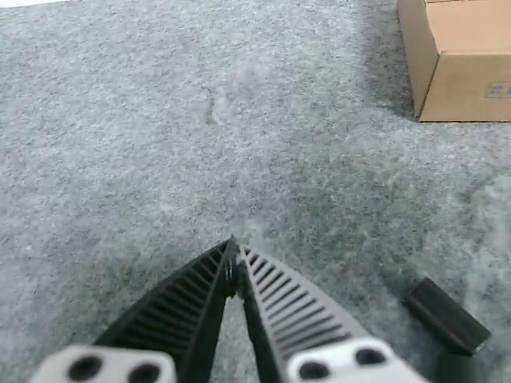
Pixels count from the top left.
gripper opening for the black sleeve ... 0.017 metres
